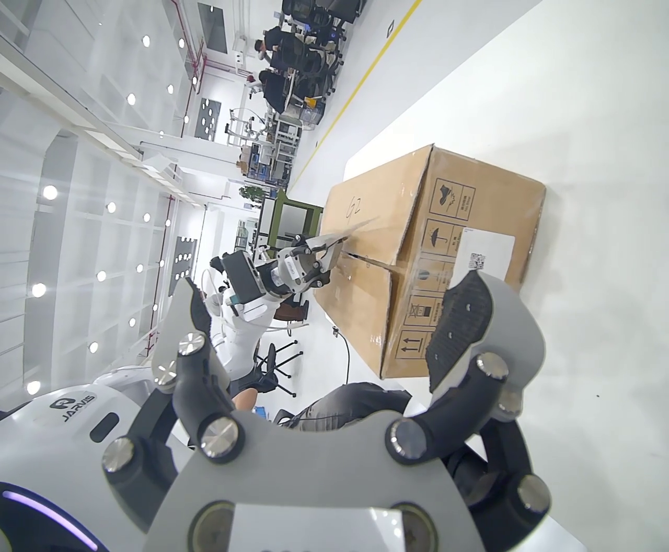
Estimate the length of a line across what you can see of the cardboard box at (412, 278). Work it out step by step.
Actual span ~ 24.4 cm
Opposite edges: (381, 376), (452, 153)
Span in the image = sqrt((452 - 381)**2 + (376 - 153)**2) = 234 px
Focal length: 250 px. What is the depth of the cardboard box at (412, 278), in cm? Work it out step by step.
Depth = focal length * actual span / span in the image = 250 * 24.4 / 234 = 26.1 cm
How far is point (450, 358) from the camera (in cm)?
8.0
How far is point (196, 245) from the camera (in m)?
6.463
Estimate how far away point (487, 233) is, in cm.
26.2
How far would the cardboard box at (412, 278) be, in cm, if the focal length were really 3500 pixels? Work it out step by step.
Depth = focal length * actual span / span in the image = 3500 * 24.4 / 234 = 365.0 cm
